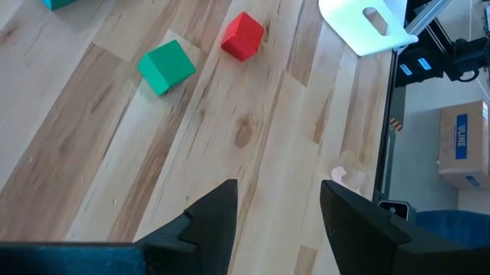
If the green cube at pixel (165,66) were in the middle of the frame, which direction, right or left, would the camera turn to put the red cube at pixel (243,35) there instead?
=> right
To bring the green cube at pixel (165,66) toward the red cube at pixel (243,35), should the gripper drag it rightward in the image?
=> yes
